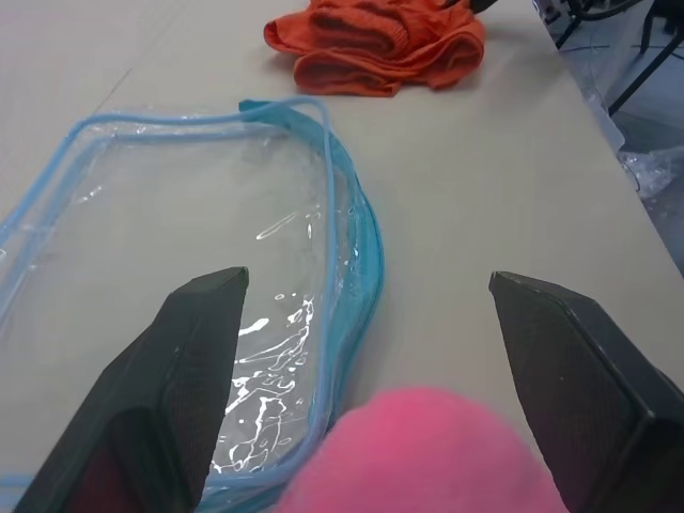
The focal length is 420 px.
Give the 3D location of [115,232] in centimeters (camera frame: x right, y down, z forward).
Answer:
(-13.9, -1.6, 25.7)

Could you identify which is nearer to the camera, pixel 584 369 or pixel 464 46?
pixel 584 369

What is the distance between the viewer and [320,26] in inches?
13.94

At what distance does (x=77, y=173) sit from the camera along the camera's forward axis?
0.993 ft

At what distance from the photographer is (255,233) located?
24.4 centimetres

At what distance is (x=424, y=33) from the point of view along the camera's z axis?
13.58 inches

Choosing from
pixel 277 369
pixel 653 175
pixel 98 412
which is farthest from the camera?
pixel 653 175

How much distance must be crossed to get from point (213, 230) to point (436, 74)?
8.79 inches

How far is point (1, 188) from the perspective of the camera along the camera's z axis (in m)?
0.298

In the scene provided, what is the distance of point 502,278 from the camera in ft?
0.319

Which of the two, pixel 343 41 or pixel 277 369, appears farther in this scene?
pixel 343 41

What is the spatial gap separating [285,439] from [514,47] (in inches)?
15.11

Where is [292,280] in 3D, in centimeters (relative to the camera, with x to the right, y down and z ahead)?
(-2.5, 1.1, 21.6)

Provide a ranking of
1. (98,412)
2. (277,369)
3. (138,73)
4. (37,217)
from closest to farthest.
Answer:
(98,412) → (277,369) → (37,217) → (138,73)

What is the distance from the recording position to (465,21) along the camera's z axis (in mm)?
344

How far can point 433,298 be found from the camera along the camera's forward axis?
198mm

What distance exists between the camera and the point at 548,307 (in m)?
0.077

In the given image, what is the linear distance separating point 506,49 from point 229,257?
0.315 m

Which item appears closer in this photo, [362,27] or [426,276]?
[426,276]

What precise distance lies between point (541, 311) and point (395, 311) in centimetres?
11.7

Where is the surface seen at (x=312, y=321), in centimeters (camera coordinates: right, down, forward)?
(-1.3, 2.9, 19.4)

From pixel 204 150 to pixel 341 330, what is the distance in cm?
19.2
